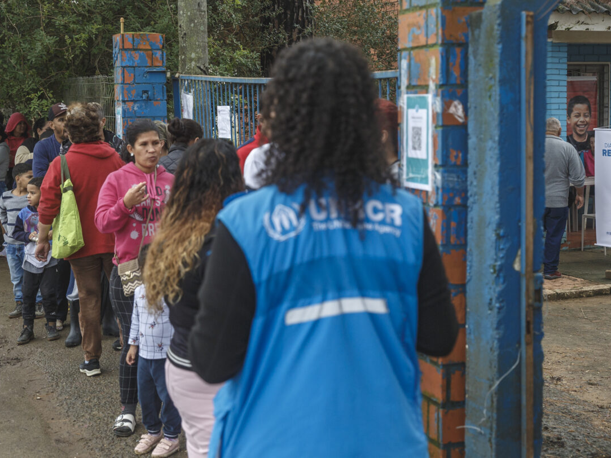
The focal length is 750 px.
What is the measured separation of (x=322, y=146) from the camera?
1.85m

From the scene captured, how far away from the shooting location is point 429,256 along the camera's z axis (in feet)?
6.55

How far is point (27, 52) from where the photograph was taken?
1036 cm

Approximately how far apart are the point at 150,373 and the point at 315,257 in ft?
8.98

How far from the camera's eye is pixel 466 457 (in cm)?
345

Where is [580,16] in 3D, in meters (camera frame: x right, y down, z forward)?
(3.57, -2.76, 9.67)

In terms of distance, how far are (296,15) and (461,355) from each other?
9.10 metres

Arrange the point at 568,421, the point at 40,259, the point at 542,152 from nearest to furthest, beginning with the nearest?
the point at 542,152
the point at 568,421
the point at 40,259

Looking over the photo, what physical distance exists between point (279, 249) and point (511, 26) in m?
1.78

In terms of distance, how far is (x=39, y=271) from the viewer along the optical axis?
21.8 feet

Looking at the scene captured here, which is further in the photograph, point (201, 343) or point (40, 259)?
point (40, 259)

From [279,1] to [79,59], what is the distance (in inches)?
125

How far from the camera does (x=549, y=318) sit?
24.4 ft

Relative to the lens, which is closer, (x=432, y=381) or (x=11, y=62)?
(x=432, y=381)

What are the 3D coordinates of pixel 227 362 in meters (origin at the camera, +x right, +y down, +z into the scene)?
(-0.20, 0.34, 1.90)

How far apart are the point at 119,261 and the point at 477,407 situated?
251 centimetres

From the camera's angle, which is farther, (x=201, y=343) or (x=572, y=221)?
(x=572, y=221)

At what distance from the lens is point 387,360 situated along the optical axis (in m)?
1.91

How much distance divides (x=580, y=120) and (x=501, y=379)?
8.73 meters

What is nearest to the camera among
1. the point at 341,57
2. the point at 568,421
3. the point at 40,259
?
the point at 341,57

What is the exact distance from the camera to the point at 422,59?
3.38m

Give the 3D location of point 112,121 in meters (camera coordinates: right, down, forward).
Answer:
(-2.31, -1.29, 8.95)

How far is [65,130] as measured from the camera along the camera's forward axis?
6140 mm
